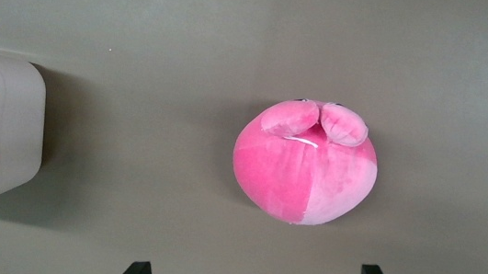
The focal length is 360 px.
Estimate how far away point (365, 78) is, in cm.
51.5
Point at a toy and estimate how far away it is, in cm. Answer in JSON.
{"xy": [305, 164], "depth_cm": 39.8}
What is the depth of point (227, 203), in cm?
55.8
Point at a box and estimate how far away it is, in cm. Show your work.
Pixel: (11, 138)
Endpoints: (16, 60), (16, 187)
Size in the image = 187 - 60 = 127 px
True size ≈ 18.1 cm
Distance = focal length * true size / size in the image = 360 * 18.1 / 127 = 51.3 cm
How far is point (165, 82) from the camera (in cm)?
53.4
